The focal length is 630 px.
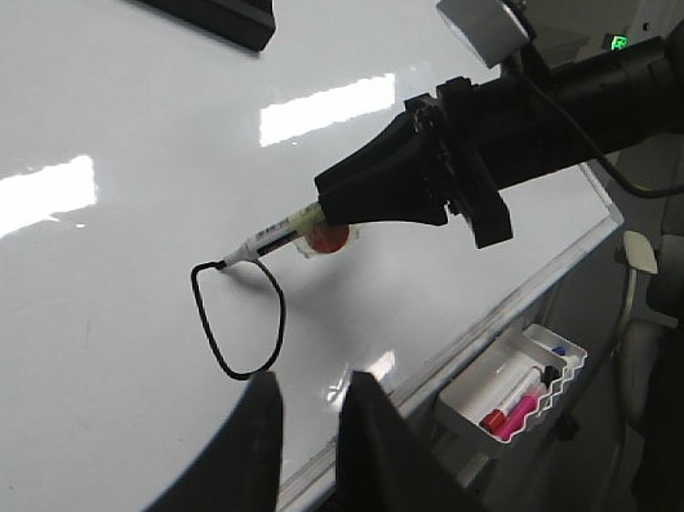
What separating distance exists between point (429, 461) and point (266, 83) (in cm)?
46.1

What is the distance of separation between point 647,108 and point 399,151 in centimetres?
12.7

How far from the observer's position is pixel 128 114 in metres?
0.41

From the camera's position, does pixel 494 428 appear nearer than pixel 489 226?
No

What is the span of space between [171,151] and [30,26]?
11.3 cm

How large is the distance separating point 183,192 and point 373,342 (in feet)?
0.55

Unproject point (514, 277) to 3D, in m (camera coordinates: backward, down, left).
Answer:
(-0.617, 0.021, -0.164)

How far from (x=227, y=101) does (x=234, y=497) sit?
429 millimetres

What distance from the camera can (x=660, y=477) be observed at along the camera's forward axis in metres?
1.20

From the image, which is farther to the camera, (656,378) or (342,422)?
(656,378)

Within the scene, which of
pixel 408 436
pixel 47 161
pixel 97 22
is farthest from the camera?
pixel 97 22

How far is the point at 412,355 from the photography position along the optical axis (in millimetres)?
477

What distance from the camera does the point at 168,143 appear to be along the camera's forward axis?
1.364 feet

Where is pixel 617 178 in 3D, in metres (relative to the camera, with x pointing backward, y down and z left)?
(-0.357, -0.043, -0.151)

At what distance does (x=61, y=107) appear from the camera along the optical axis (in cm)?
37.5

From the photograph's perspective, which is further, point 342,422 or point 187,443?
point 187,443

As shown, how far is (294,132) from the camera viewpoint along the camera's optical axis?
50.3cm

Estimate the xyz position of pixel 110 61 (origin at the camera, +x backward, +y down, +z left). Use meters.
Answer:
(-0.416, -0.130, 0.154)

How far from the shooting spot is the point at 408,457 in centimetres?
8.5

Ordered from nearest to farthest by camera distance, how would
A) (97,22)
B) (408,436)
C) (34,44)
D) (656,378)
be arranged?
(408,436)
(34,44)
(97,22)
(656,378)

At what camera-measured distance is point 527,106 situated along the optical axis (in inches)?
13.13

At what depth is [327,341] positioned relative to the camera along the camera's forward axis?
42.8 cm

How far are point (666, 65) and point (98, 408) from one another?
1.086ft
